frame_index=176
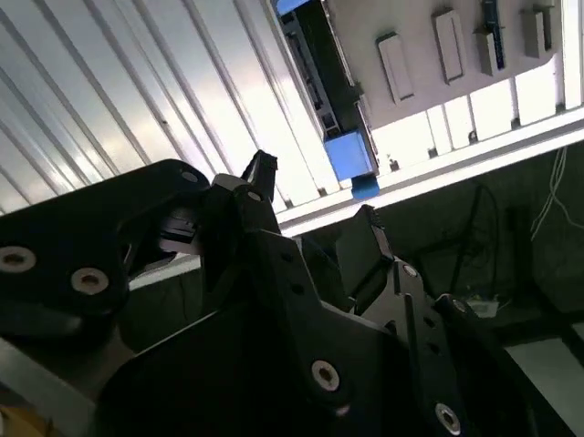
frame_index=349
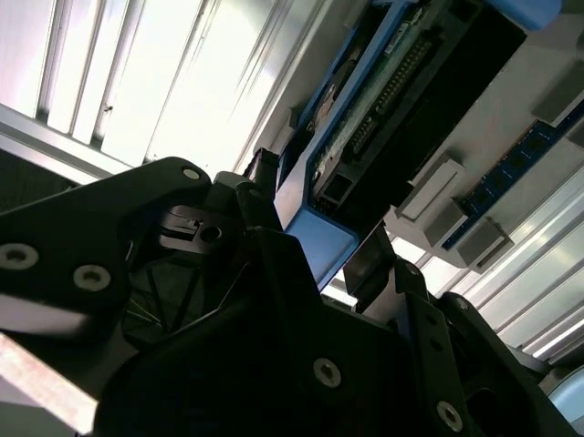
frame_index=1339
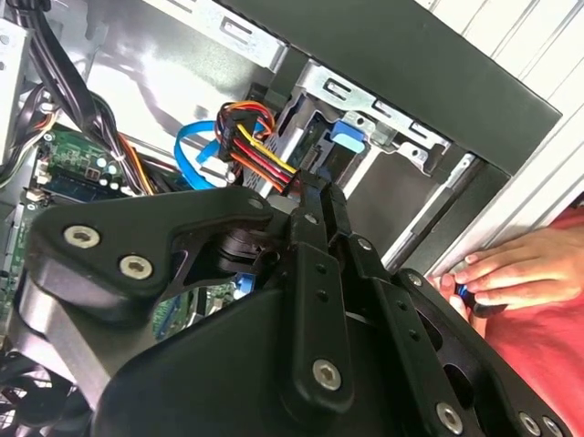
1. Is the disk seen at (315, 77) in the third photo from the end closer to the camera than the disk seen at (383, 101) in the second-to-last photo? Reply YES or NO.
NO
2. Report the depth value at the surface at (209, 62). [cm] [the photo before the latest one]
23.7
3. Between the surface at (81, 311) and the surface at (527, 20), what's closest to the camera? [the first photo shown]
surface at (81, 311)
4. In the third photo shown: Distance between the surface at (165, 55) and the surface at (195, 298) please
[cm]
21.7
